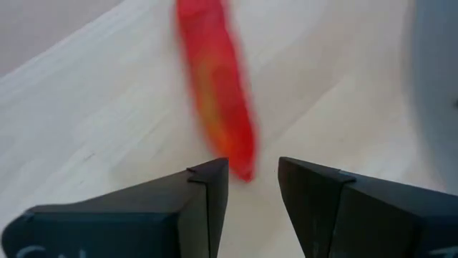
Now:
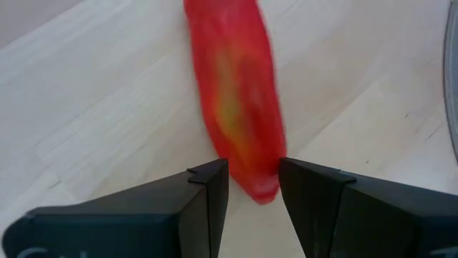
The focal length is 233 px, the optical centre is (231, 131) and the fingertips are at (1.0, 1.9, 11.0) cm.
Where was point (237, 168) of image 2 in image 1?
[223, 153]
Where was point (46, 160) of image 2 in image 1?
[82, 138]
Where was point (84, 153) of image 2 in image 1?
[109, 133]
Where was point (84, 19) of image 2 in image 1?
[100, 31]
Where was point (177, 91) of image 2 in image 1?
[175, 87]
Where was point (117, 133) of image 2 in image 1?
[133, 119]
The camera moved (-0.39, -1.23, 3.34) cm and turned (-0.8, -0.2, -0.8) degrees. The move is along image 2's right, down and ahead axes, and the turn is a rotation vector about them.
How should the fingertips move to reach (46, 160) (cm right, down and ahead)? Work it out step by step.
In image 1: (82, 138)
Lens distortion: small
With the camera's turn undone = (82, 138) rotated by (0.8, 0.2, 0.8) degrees = (83, 133)
Disparity in x = 83 - 46 = 37 px
Pixels from centre = 83 - 231 = -148 px
Depth = (focal length × move right - pixels from centre × move ahead) / disparity = (233 × (-0.39) - (-148) × 3.34) / 37 = (-90.87 - (-494.32)) / 37 = 403.45 / 37 = 10.9 cm
Right of the camera ≈ -8.8 cm
Down from the camera ≈ 1.4 cm
From the fingertips = (right, down, depth) - fingertips = (-8.8, 1.4, 10.9) - (1.0, 1.9, 11.0) = (-9.8, -0.5, -0.1) cm
Is that point where the fingertips would close? no
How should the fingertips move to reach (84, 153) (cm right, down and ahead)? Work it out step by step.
In image 1: (109, 133)
Lens distortion: small
With the camera's turn undone = (109, 133) rotated by (0.8, 0.2, 0.8) degrees = (110, 128)
Disparity in x = 110 - 84 = 26 px
Pixels from centre = 110 - 231 = -121 px
Depth = (focal length × move right - pixels from centre × move ahead) / disparity = (233 × (-0.39) - (-121) × 3.34) / 26 = (-90.87 - (-404.14)) / 26 = 313.27 / 26 = 12.0 cm
Right of the camera = (x - centre x) × depth / focal length = (84 - 231) × 12.0 / 233 = -7.6 cm
Down from the camera = (y - centre y) × depth / focal length = (153 - 131) × 12.0 / 233 = 1.1 cm
From the fingertips = (right, down, depth) - fingertips = (-7.6, 1.1, 12.0) - (1.0, 1.9, 11.0) = (-8.6, -0.8, 1.0) cm
Is that point where the fingertips would close? no
